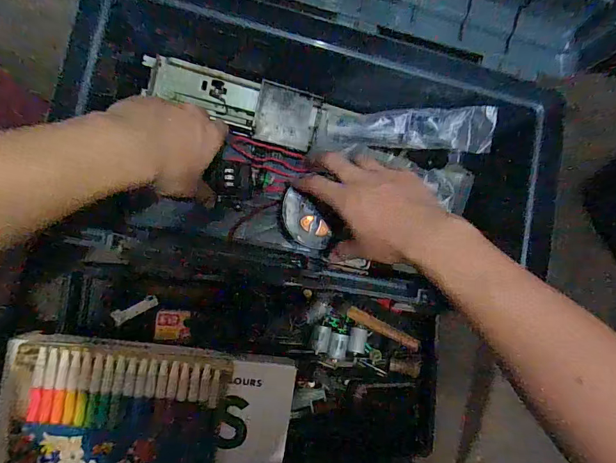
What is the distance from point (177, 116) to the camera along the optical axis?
0.317 meters

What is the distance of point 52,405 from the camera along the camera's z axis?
1.256 ft

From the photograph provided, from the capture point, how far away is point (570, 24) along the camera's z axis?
35.8cm

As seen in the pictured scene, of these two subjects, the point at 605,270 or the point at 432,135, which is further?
the point at 432,135

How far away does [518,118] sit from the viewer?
0.417 m

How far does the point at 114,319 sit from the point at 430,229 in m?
0.368

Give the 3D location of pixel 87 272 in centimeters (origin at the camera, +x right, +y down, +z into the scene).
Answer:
(-24.8, 4.6, 44.0)

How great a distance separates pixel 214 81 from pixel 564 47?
1.243 feet

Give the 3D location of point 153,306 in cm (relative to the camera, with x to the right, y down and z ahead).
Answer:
(-18.4, 8.9, 46.5)

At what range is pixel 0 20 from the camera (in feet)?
1.876

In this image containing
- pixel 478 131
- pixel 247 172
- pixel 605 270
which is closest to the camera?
pixel 605 270

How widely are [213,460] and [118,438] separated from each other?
97 millimetres

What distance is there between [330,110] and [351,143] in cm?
4.8

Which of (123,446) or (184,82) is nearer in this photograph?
(123,446)

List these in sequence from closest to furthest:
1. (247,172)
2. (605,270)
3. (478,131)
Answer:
(605,270) < (478,131) < (247,172)

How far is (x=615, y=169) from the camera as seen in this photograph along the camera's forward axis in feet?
1.160

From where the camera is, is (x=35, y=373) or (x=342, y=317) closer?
(x=35, y=373)

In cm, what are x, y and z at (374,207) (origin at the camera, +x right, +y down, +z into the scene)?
(6.2, -2.3, 35.2)

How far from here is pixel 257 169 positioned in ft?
1.533

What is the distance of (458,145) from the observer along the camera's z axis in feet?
1.424

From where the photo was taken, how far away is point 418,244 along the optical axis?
0.322 m

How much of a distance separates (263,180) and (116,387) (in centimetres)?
26.9

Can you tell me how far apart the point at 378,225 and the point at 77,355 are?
0.320 metres
